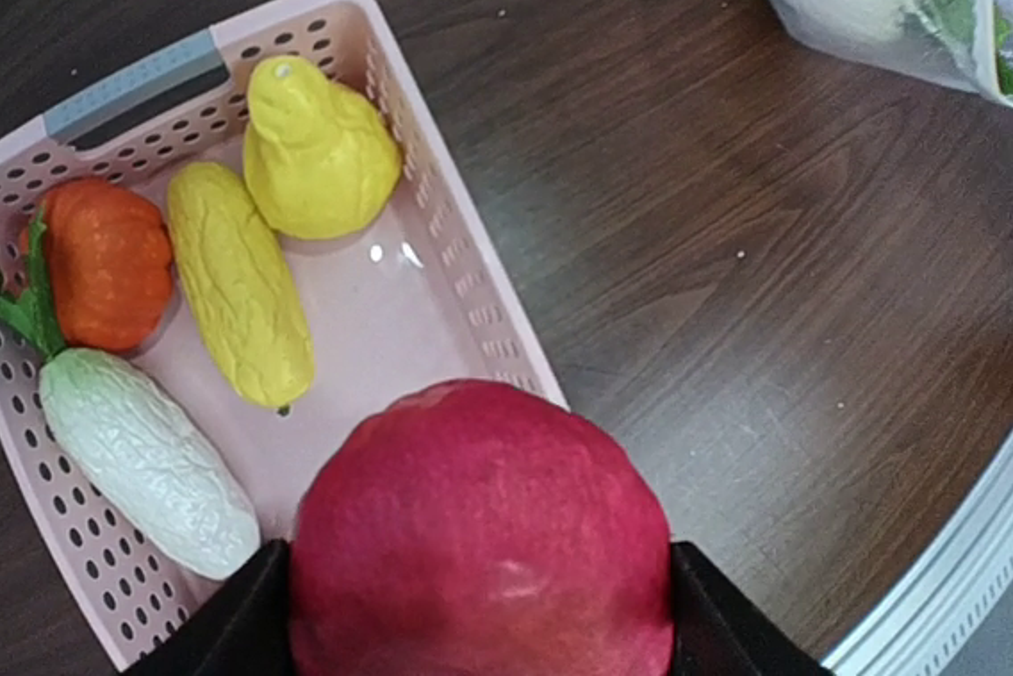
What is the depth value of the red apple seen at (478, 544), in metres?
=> I'd estimate 0.074m.
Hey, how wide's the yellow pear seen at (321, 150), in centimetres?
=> It's about 6.8cm across.
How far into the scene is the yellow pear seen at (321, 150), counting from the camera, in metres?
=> Around 0.226m.
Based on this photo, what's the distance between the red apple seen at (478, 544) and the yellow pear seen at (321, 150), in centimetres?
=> roughly 18.2cm
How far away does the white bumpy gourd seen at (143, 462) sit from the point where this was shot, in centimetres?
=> It's about 21.3cm away.
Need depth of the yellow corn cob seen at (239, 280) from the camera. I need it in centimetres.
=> 23.3cm, roughly.
